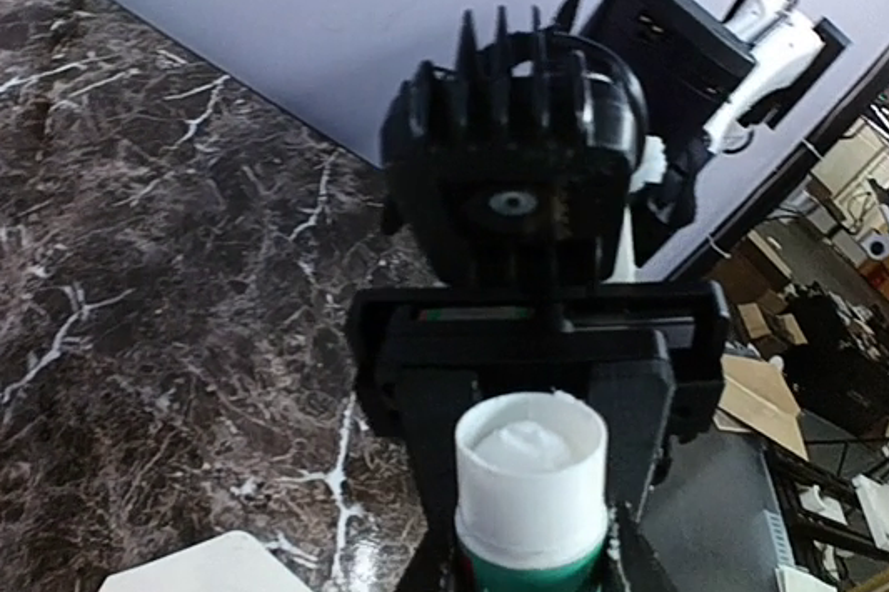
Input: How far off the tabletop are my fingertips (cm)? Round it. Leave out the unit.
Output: 29
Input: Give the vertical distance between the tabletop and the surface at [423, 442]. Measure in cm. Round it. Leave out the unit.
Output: 26
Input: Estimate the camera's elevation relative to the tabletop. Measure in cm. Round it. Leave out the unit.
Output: 36
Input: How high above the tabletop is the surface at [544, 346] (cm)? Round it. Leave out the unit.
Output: 29
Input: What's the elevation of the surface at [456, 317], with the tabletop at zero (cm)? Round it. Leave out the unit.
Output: 27
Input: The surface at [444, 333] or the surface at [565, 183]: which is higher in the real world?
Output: surface at [565, 183]
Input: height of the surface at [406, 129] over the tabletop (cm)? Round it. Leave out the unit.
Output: 33
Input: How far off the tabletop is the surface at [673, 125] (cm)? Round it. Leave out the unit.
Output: 33
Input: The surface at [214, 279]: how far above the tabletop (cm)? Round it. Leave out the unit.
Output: 0
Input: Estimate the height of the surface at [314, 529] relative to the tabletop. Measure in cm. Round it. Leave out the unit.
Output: 0
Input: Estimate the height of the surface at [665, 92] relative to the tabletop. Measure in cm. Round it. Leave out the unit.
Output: 34
